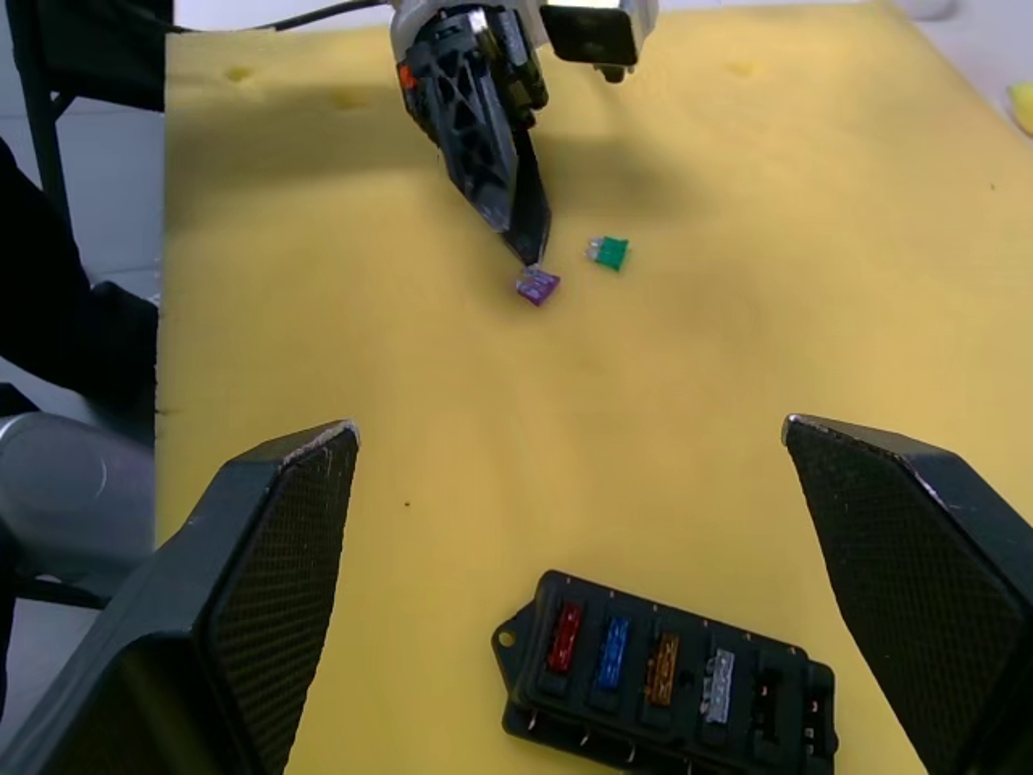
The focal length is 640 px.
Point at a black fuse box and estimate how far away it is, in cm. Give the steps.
Position in the image: (665, 675)
Opposite edges: (493, 640), (837, 747)
Apparent size = √((837 − 493)² + (747 − 640)²) = 360 px
Physical size ≈ 10.2 cm
Distance from the camera = focal length × physical size / apparent size = 640 × 10.2 / 360 = 18.1 cm
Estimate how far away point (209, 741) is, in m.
0.061
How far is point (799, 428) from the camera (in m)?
0.102
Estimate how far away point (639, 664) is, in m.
0.181
